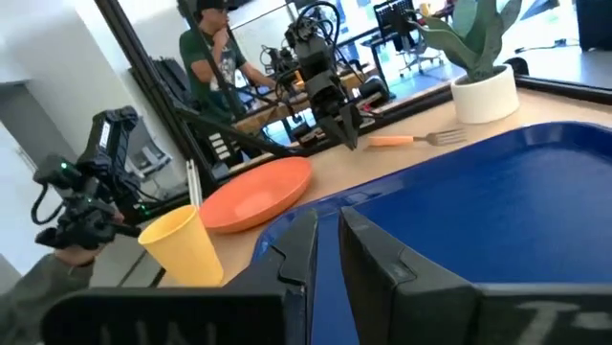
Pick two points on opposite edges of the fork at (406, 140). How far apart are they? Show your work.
Real size ≈ 17.7 cm
Endpoints: (369, 144), (464, 135)
Apparent size = sqrt((464 - 369)^2 + (144 - 135)^2) = 95 px
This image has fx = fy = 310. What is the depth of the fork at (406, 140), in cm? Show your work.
Distance = focal length * real size / apparent size = 310 * 17.7 / 95 = 57.8 cm
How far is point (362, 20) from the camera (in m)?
4.187
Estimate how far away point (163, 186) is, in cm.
391.5
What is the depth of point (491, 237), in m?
0.311
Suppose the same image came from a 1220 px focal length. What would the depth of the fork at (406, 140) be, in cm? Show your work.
Distance = focal length * real size / apparent size = 1220 * 17.7 / 95 = 227.3 cm
